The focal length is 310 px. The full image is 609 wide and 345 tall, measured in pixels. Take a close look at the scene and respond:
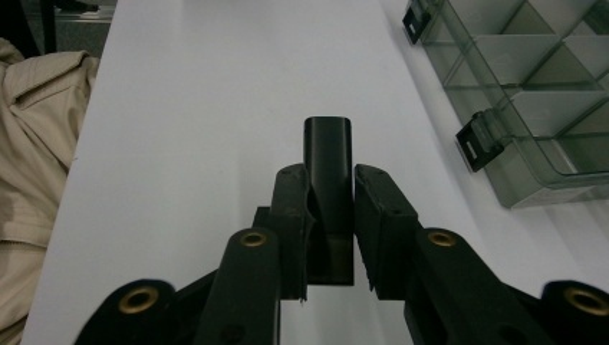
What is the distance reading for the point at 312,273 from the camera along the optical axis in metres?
0.081

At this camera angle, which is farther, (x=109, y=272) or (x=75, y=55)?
(x=75, y=55)

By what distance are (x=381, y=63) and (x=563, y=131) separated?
12.7cm

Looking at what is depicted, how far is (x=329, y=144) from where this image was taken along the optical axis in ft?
0.308

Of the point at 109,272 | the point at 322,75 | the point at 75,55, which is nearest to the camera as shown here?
the point at 109,272

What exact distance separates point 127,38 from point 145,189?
0.128m

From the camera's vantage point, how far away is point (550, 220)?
178 millimetres

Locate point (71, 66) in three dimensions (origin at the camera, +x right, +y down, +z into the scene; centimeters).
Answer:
(-21.1, -9.5, 28.1)

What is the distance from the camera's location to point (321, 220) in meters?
0.085

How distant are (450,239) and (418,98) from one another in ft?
0.563

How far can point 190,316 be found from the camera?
0.206 ft

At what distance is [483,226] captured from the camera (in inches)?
6.80

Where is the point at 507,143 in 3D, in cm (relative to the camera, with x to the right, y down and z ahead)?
(10.8, -1.5, 16.4)

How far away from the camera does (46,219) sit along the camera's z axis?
25.9 centimetres

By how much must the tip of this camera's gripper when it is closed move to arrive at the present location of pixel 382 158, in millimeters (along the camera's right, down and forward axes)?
(39, -15, 77)

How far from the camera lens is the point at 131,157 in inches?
6.84

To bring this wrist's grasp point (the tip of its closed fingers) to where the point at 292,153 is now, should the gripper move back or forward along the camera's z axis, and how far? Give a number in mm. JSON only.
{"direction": "forward", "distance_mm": 73}

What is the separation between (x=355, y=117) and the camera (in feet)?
0.674

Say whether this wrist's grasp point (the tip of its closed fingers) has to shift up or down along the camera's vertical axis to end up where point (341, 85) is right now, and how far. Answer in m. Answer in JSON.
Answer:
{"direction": "up", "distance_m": 0.067}

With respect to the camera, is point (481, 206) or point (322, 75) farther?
point (322, 75)

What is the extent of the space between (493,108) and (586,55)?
4.29 inches

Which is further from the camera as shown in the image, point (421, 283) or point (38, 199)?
point (38, 199)

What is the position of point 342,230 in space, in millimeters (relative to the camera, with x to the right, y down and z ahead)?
(10, 16, 83)

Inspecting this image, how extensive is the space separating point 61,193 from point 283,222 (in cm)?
27.5

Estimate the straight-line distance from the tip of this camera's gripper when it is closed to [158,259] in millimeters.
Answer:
92

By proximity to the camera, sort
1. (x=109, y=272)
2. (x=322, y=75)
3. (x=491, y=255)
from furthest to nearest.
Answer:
(x=322, y=75)
(x=491, y=255)
(x=109, y=272)

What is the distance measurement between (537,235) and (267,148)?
160 mm
